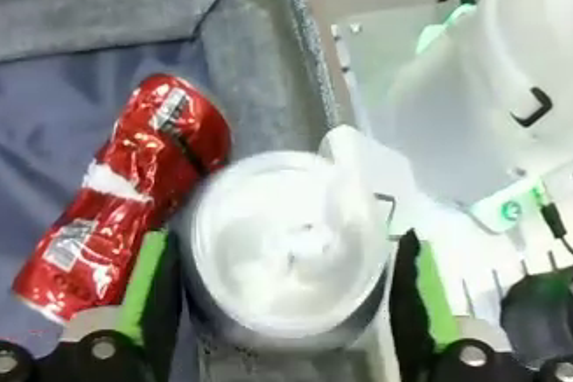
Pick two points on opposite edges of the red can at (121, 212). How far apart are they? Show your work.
Physical span ≈ 12.6 cm
Edge pixels: (51, 318), (201, 93)
Apparent span = √((201 − 51)² + (318 − 93)²) = 270 px
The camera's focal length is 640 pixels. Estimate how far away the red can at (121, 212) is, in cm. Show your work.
Depth = focal length × physical span / apparent span = 640 × 12.6 / 270 = 29.9 cm
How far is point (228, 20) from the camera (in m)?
0.357
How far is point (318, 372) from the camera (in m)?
0.292
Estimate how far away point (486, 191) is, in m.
0.449
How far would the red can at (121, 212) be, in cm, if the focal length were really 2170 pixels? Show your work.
Depth = focal length × physical span / apparent span = 2170 × 12.6 / 270 = 101.3 cm
